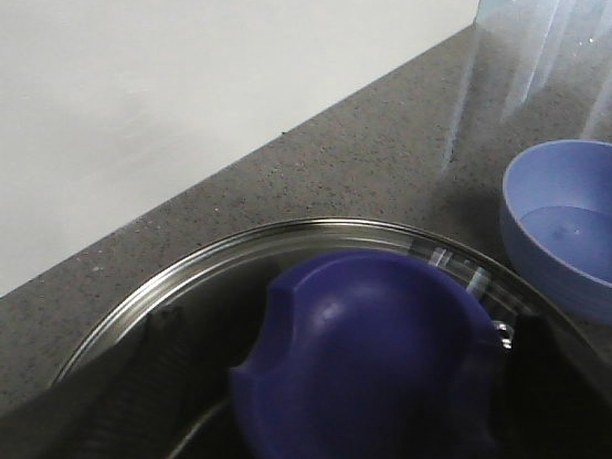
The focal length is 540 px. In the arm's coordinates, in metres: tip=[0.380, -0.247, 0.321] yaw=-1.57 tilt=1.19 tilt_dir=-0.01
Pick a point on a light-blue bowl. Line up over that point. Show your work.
Light-blue bowl: at (604, 223)
Going straight down, the gripper lands at: (348, 377)
Error right in the picture: about 0.207 m
Error up in the picture: about 0.235 m
Picture right, in the arm's axes = (cos(yaw), sin(yaw)) = (cos(-1.57), sin(-1.57)) = (0.001, -1.000)
Picture up, in the arm's axes = (-sin(yaw), cos(yaw)) = (1.000, 0.001)
Move = error right * picture right + error up * picture up = 0.207 * (0.001, -1.000) + 0.235 * (1.000, 0.001) = (0.235, -0.207) m
Goal = tip + move = (0.380, -0.247) + (0.235, -0.207) = (0.615, -0.454) m
Distance to move = sqrt(0.235^2 + (-0.207)^2) = 0.313 m
Lined up before the move (within 0.02 m)? 0.313 >= 0.02, so no
